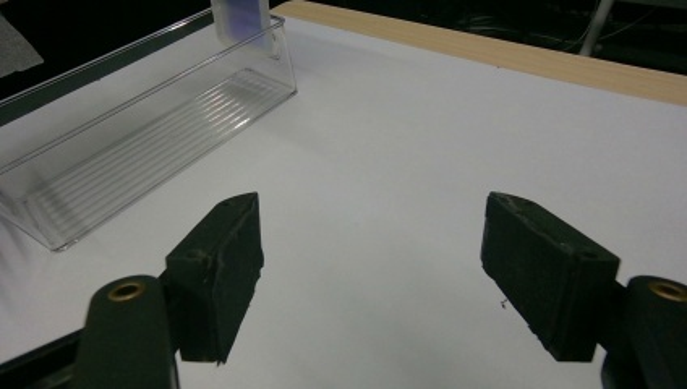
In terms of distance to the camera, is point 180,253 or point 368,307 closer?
point 180,253

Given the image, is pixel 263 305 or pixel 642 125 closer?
pixel 263 305

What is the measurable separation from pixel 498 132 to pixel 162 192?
27.9cm

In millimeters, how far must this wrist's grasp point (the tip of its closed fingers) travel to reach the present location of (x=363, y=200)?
144

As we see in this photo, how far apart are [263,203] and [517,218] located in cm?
20.9

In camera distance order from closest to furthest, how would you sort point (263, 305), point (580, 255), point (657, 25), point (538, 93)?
point (580, 255)
point (263, 305)
point (538, 93)
point (657, 25)

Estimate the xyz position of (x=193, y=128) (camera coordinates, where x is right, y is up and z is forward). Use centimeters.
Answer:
(-14.5, 6.3, 34.0)

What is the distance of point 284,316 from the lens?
20.4 cm

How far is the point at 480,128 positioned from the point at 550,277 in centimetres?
24.3

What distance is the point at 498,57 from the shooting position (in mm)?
401

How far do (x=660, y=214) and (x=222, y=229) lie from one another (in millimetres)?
266

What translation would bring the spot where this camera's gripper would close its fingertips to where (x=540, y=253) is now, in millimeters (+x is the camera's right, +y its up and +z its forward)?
(34, -6, -36)

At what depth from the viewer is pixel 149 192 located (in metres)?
0.288

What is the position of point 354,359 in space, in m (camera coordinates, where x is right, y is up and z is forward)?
(0.006, -0.087, 0.184)

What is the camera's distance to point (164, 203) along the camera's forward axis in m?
0.278

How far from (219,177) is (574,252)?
269 millimetres

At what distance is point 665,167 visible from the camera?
9.57 inches

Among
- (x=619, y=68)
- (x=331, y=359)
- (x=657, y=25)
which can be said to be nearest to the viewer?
(x=331, y=359)

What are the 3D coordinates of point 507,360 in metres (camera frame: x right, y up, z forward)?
(0.083, -0.083, 0.175)

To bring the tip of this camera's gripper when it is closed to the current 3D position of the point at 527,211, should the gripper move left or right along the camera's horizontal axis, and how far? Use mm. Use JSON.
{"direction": "right", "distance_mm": 37}

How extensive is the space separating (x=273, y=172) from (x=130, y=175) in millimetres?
128

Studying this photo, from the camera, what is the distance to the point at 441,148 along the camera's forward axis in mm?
283

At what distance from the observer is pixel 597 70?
0.362 m

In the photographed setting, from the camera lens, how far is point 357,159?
286mm

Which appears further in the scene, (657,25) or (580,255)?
(657,25)

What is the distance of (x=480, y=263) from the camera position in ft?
0.697

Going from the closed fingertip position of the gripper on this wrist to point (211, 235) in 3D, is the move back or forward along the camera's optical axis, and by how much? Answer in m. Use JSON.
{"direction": "back", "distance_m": 0.037}
